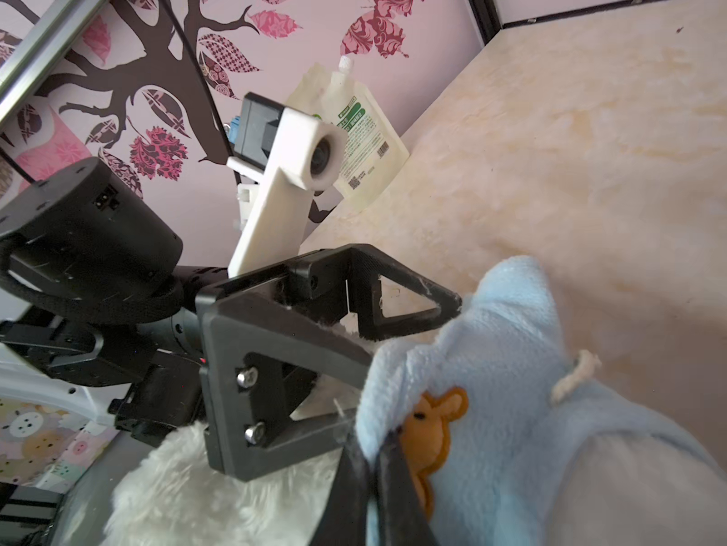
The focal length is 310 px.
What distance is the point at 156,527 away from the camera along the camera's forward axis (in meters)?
0.147

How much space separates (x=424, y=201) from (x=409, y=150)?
0.492 feet

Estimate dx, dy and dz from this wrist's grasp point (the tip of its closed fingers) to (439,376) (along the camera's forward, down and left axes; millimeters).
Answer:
(7, -14, -24)

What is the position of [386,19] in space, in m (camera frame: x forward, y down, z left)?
(0.557, -0.448, -0.044)

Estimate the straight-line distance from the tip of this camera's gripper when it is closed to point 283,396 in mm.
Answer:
46

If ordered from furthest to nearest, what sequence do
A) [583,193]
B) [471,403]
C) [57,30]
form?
[57,30]
[583,193]
[471,403]

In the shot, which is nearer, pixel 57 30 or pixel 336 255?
pixel 336 255

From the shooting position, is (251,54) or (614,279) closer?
(614,279)

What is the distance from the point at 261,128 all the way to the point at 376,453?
0.432 ft

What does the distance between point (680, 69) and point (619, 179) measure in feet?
0.461

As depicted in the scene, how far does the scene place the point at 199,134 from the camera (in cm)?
53.7

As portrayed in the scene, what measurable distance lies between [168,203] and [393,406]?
62.5cm

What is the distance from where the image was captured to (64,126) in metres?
0.469

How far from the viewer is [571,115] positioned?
0.353 m

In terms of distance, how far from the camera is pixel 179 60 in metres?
0.481

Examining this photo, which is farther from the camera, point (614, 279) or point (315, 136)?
point (614, 279)

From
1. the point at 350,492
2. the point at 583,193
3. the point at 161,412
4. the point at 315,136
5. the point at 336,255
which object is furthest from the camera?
the point at 161,412

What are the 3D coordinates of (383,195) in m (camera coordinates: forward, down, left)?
(0.522, -0.126, -0.035)

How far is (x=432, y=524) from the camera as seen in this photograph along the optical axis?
87mm

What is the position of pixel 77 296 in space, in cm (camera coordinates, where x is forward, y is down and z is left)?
(15.6, 1.1, 14.2)

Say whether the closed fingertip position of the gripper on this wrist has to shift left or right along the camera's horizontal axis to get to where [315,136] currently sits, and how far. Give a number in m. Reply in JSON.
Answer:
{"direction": "left", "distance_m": 0.024}

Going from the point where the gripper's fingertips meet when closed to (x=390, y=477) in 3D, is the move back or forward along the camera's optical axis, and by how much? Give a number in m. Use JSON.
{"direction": "back", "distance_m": 0.026}

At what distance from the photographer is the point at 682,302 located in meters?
0.207

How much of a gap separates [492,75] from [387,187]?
25.4cm

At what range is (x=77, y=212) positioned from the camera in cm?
13.8

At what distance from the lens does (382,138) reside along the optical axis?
0.496 meters

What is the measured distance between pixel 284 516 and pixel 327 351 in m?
0.088
